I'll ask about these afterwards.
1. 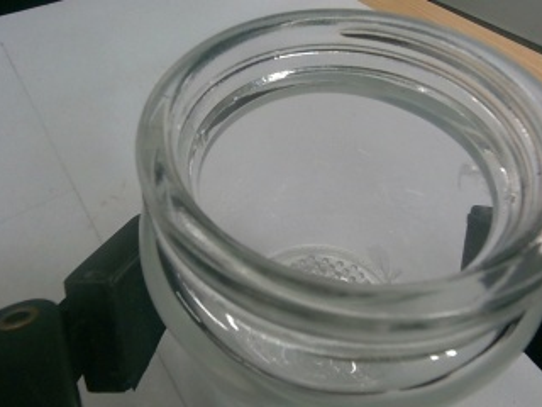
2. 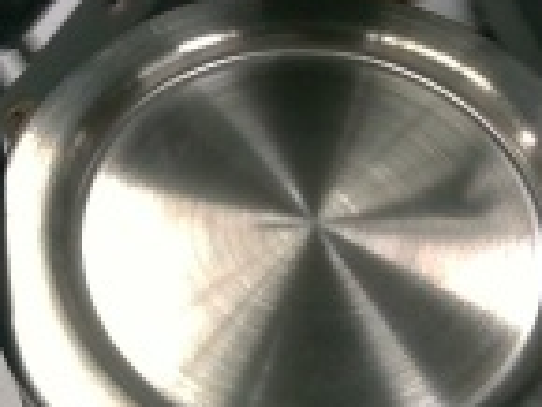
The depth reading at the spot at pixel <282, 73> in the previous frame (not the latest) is 14.1 cm.
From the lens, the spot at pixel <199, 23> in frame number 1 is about 33.4 cm away.
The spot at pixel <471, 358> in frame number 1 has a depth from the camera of 6.7 cm.
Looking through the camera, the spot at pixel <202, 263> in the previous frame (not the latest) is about 6.7 cm away.
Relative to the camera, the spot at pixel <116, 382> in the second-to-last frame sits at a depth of 7.1 cm.
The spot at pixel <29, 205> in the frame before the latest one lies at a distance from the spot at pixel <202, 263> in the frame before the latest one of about 19.2 cm.
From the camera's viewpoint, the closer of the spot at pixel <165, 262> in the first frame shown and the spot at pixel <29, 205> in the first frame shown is the spot at pixel <165, 262> in the first frame shown.
